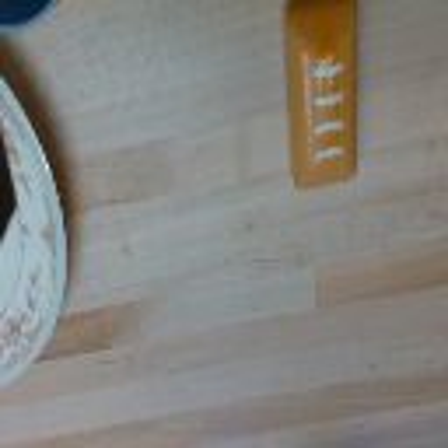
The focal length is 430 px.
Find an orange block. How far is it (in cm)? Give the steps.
Pixel: (323, 92)
Edges: (288, 94), (355, 94)
Apparent size = 355 - 288 = 67 px
Real size: about 4.9 cm
Depth = focal length * real size / apparent size = 430 * 4.9 / 67 = 31.4 cm
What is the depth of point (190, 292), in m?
0.389
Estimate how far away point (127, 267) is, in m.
0.379
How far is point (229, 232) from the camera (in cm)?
37.0
